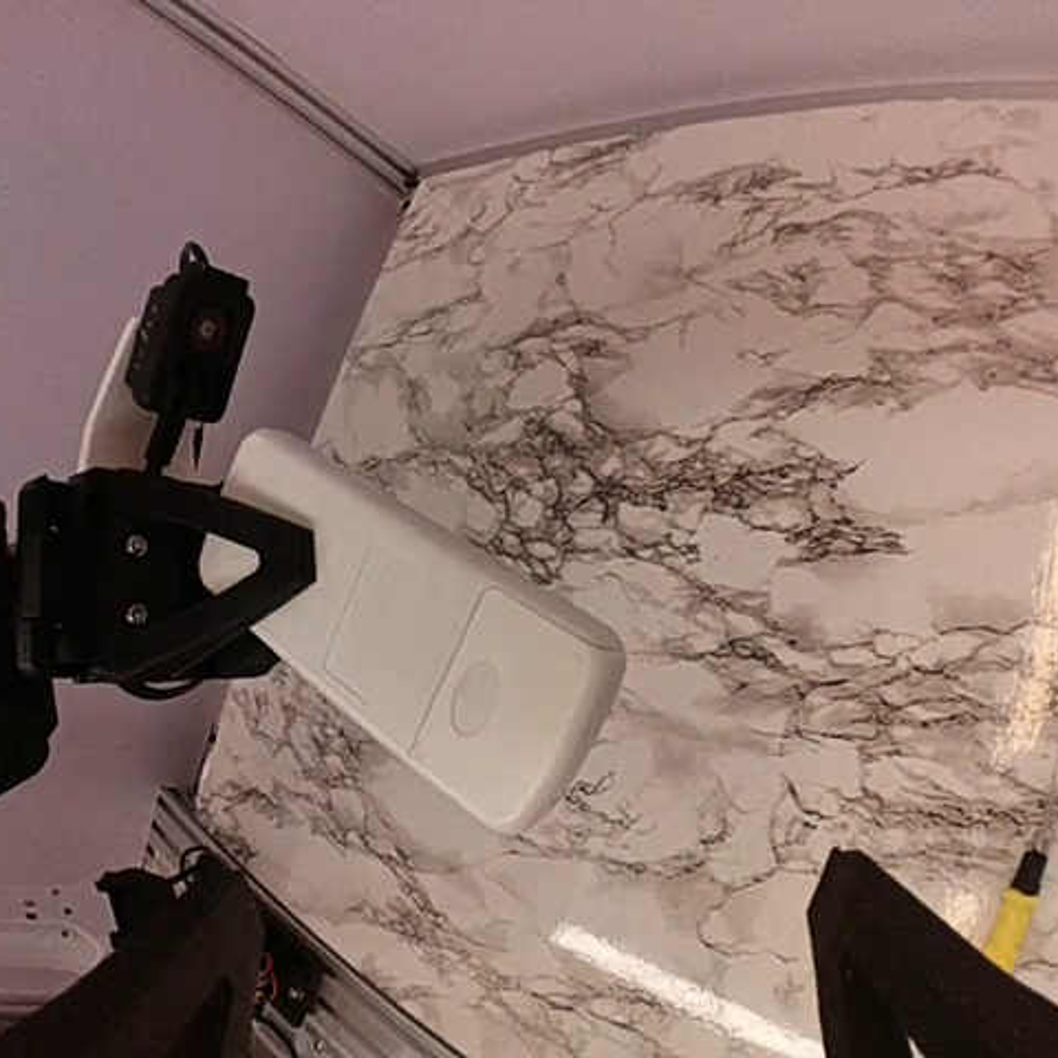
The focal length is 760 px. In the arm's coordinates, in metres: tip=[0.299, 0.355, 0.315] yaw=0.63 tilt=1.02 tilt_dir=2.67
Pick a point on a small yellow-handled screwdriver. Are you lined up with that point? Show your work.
Small yellow-handled screwdriver: pixel (1019, 902)
Spot straight below the gripper: (897, 824)
Error right in the picture ≈ 0.058 m
Error up in the picture ≈ -0.045 m
Picture right, in the arm's axes = (cos(yaw), sin(yaw)) = (cos(0.63), sin(0.63)) = (0.808, 0.589)
Picture up, in the arm's axes = (-sin(yaw), cos(yaw)) = (-0.589, 0.808)
Move = error right × picture right + error up × picture up = 0.058 × (0.808, 0.589) + (-0.045) × (-0.589, 0.808) = (0.073, -0.002) m
Goal = tip + move = (0.299, 0.355) + (0.073, -0.002) = (0.372, 0.353) m
Distance to move = √(0.073² + (-0.002)²) = 0.073 m
Lined up (within 0.02 m)? 0.073 ≥ 0.02, so no
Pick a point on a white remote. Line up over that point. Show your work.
White remote: pixel (481, 677)
Spot straight below the gripper: (897, 824)
Error right in the picture ≈ -0.046 m
Error up in the picture ≈ 0.044 m
Picture right, in the arm's axes = (cos(yaw), sin(yaw)) = (cos(0.63), sin(0.63)) = (0.808, 0.589)
Picture up, in the arm's axes = (-sin(yaw), cos(yaw)) = (-0.589, 0.808)
Move = error right × picture right + error up × picture up = -0.046 × (0.808, 0.589) + 0.044 × (-0.589, 0.808) = (-0.063, 0.008) m
Goal = tip + move = (0.299, 0.355) + (-0.063, 0.008) = (0.236, 0.363) m
Distance to move = √((-0.063)² + 0.008²) = 0.064 m
Lined up before the move (within 0.02 m)? 0.064 ≥ 0.02, so no
